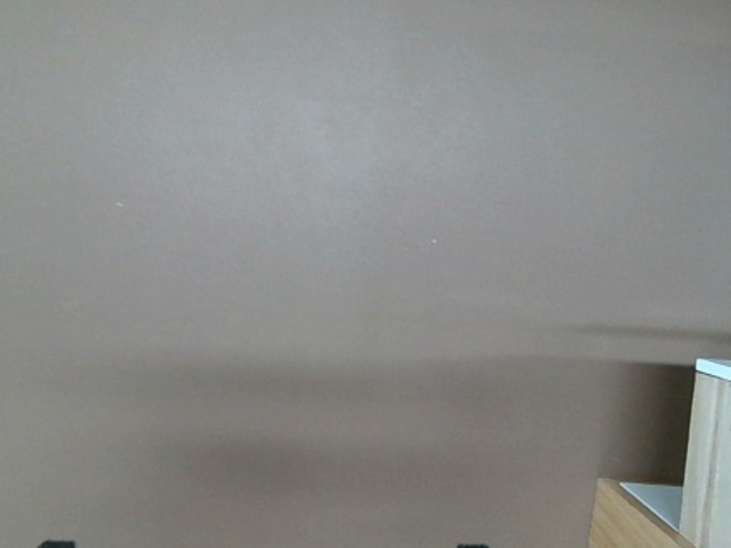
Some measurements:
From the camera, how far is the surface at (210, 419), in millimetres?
575 millimetres.
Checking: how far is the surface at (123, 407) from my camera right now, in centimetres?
56.7 centimetres.
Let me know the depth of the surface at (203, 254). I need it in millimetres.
563 millimetres.
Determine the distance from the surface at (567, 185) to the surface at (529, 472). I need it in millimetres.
263 millimetres.
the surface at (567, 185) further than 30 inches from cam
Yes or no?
No.
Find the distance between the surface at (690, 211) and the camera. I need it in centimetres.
59.5 centimetres.
